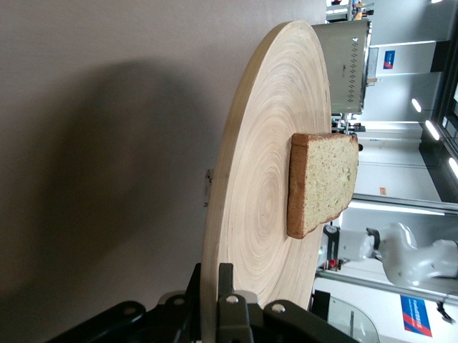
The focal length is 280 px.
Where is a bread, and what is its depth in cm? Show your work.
Position in the image: (323, 161)
Opposite edges: (320, 223), (325, 135)
Apparent size = √((325 − 320)² + (223 − 135)²) = 88 px
True size ≈ 10.1 cm
Distance = focal length × true size / apparent size = 280 × 10.1 / 88 = 32.1 cm
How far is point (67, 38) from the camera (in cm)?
16.1
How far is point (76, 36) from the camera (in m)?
0.165
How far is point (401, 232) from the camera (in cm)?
92.1
